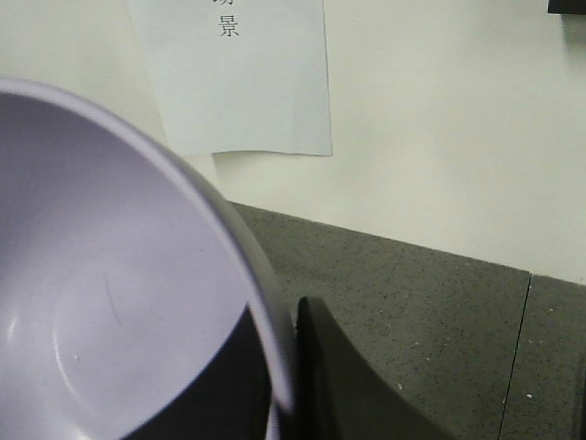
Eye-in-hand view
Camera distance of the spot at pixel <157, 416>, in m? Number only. 0.071
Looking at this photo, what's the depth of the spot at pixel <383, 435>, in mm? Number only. 66
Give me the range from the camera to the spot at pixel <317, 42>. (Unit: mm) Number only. 499
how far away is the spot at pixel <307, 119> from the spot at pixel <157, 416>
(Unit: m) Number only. 0.510
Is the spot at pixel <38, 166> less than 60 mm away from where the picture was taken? No.
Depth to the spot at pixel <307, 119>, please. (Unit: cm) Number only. 56.0
